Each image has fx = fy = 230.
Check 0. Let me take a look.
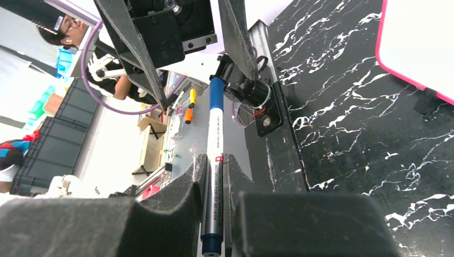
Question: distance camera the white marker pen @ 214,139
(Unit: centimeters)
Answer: 14.7 cm

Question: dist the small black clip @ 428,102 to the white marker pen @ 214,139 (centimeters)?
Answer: 31.4 cm

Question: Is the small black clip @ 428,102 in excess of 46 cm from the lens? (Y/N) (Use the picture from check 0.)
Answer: N

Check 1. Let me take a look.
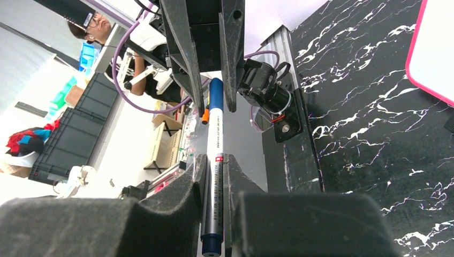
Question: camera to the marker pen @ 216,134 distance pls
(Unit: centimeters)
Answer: 15.1 cm

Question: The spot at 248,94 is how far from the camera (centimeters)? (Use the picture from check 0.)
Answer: 51.1 cm

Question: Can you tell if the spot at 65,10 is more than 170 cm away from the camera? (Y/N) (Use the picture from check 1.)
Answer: N

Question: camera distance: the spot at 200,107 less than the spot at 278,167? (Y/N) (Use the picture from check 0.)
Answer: N

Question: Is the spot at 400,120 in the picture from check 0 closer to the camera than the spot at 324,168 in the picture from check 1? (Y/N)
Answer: Y

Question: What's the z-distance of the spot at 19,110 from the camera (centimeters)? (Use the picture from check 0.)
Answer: 209.6 cm

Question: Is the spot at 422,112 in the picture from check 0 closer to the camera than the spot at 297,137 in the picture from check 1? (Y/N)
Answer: Y

